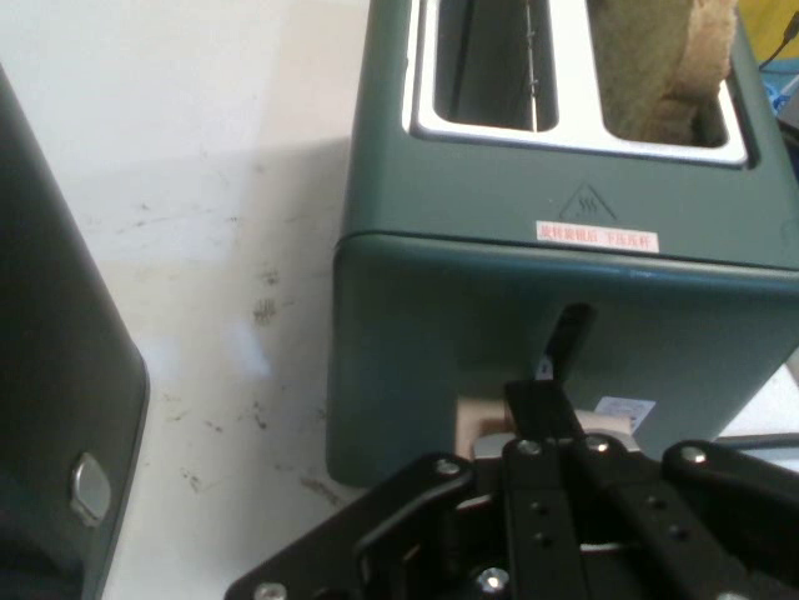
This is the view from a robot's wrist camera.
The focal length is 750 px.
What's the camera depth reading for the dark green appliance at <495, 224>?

190 mm from the camera.

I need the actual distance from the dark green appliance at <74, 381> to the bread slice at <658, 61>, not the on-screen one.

About 210 mm, straight-line.

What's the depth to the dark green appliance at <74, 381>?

That's 246 mm.

